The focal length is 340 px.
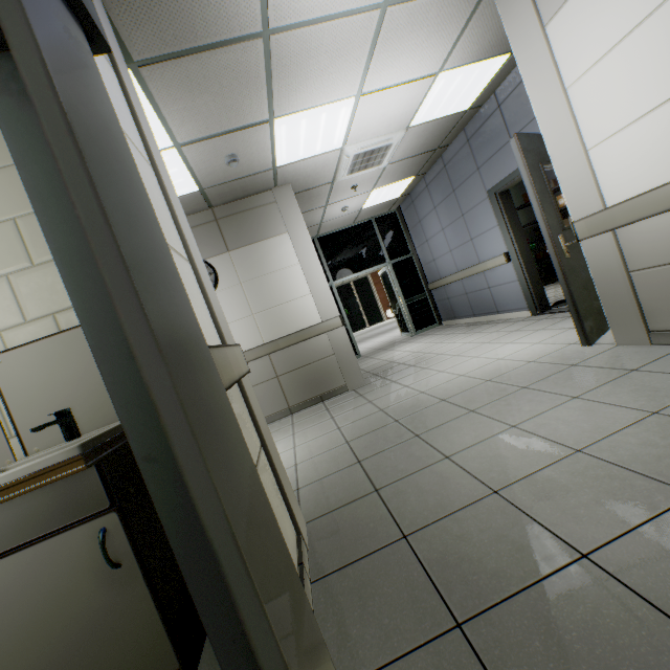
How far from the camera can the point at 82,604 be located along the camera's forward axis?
3.76ft

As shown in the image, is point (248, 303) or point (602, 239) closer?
point (602, 239)

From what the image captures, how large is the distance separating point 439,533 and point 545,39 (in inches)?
139

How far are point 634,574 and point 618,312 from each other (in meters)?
2.47

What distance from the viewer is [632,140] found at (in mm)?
2305

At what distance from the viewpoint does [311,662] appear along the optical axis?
2.77 feet

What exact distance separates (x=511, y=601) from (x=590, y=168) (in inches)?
118

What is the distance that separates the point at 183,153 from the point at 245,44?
138 centimetres

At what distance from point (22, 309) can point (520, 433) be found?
9.28 feet

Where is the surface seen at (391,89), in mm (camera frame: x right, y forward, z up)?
(631, 3771, 2764)

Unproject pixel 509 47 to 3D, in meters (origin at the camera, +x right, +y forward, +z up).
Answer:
(1.99, 3.83, 3.29)

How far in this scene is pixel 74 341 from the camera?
166 centimetres

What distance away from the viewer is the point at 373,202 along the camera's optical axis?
7570 millimetres

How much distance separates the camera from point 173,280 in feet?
3.07

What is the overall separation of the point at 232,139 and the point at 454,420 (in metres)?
3.58

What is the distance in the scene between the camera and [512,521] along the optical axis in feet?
4.69

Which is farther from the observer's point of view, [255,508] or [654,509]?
[654,509]

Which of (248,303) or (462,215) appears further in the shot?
(462,215)

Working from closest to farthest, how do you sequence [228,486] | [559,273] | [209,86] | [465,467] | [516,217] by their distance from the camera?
[228,486], [465,467], [209,86], [559,273], [516,217]

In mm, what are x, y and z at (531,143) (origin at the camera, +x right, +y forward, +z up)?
(1826, 3117, 1778)

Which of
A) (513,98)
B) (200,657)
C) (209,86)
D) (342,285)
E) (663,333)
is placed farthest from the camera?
(342,285)

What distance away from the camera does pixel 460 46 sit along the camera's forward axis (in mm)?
3498

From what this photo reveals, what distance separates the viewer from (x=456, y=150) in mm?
5852
